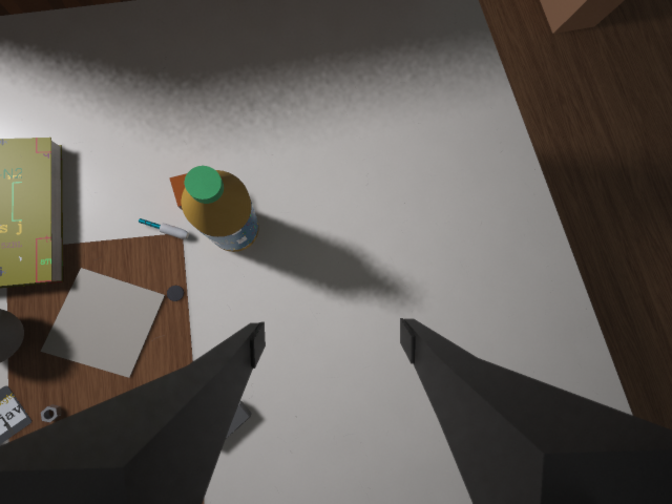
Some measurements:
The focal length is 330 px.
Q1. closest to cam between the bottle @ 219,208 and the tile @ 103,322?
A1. bottle

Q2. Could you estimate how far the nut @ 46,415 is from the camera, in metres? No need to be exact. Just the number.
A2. 0.39

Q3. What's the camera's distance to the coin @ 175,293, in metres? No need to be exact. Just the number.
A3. 0.43

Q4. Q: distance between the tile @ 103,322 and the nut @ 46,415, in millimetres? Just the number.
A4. 118

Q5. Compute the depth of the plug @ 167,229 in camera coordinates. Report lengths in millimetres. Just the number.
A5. 433

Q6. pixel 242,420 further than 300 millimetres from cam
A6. yes

